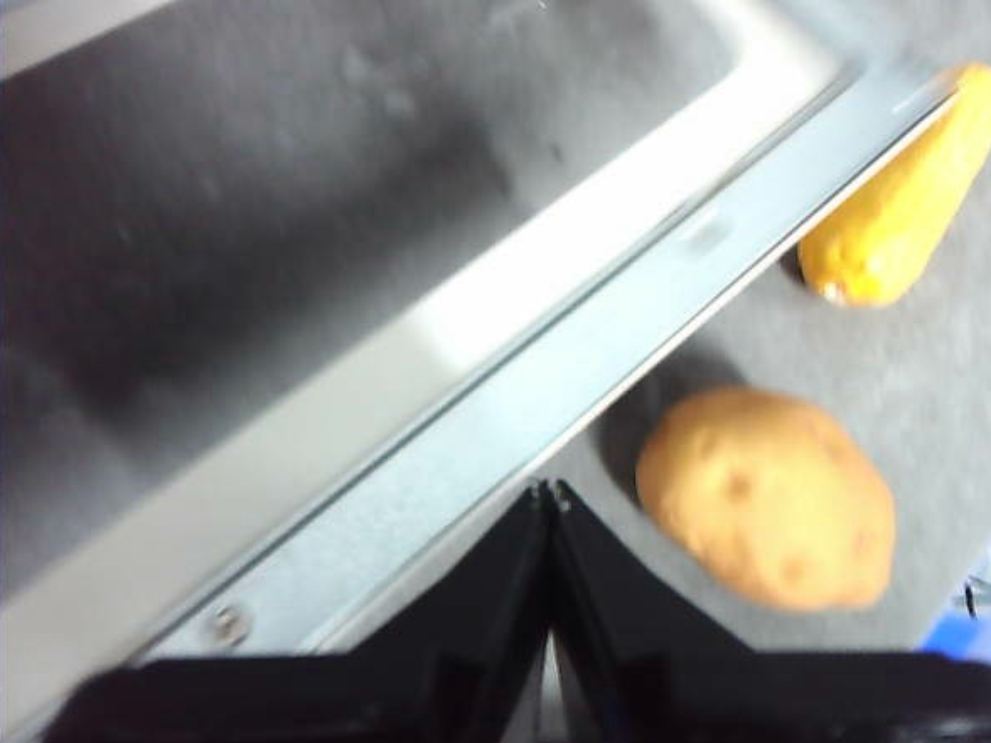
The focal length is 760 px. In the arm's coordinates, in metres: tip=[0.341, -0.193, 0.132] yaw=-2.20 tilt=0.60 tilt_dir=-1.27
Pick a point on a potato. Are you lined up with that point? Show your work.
Potato: at (769, 494)
Spot straight below the gripper: (434, 499)
Gap right in the picture: about 0.100 m
Gap up in the picture: about -0.001 m
Picture right, in the arm's axes = (cos(yaw), sin(yaw)) = (cos(-2.20), sin(-2.20)) = (-0.589, -0.808)
Picture up, in the arm's axes = (-sin(yaw), cos(yaw)) = (0.808, -0.589)
Move = gap right * picture right + gap up * picture up = 0.100 * (-0.589, -0.808) + (-0.001) * (0.808, -0.589) = (-0.060, -0.080) m
Target = tip + move = (0.341, -0.193) + (-0.060, -0.080) = (0.281, -0.273) m
Distance to move = sqrt((-0.060)^2 + (-0.080)^2) = 0.100 m
Lined up (within 0.02 m)? 0.100 >= 0.02, so no
